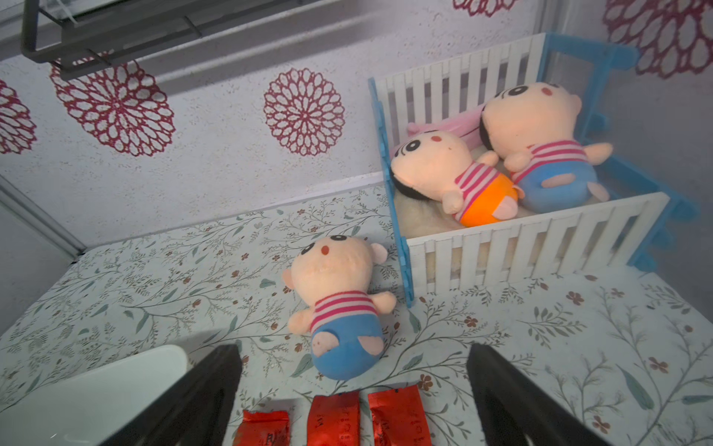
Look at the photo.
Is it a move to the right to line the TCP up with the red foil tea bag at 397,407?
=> Yes.
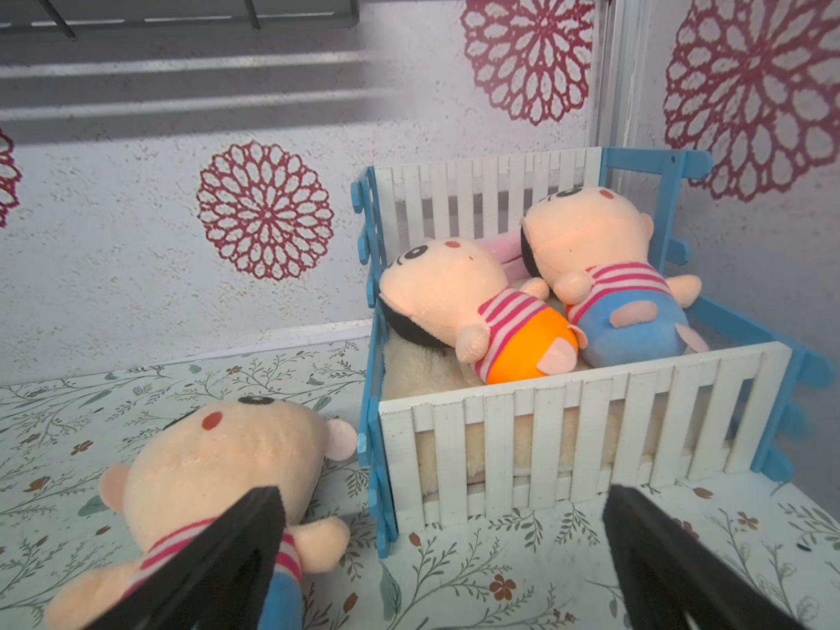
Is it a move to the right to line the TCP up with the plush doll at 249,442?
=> No.
